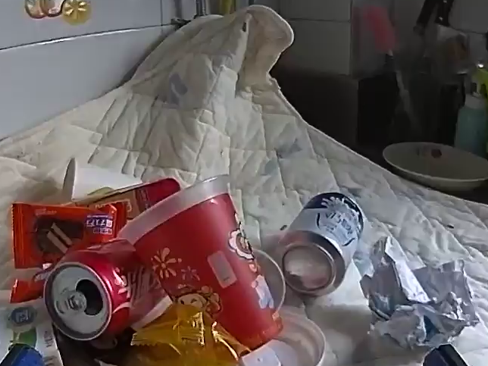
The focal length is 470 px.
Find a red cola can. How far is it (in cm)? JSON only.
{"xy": [86, 289], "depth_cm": 29.9}
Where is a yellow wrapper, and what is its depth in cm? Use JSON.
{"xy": [185, 342], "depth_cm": 25.6}
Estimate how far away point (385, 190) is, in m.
0.61
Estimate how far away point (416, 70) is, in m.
0.83
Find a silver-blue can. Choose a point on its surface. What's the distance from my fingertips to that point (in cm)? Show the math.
Where the fingertips would meet: at (232, 339), depth ≈ 13.1 cm
Silver-blue can: at (325, 244), depth ≈ 38.5 cm
Forward = object depth - fingertip depth = 38.5 - 13.1 = 25.4 cm
Right of the fingertips ≈ 7.7 cm
Down from the fingertips ≈ -1.3 cm
Distance = √(forward² + right² + down²) = √(25.4² + 7.7² + (-1.3)²) = 26.6 cm
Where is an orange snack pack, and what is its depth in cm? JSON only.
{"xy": [56, 233], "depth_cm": 41.3}
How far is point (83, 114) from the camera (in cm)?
55.8
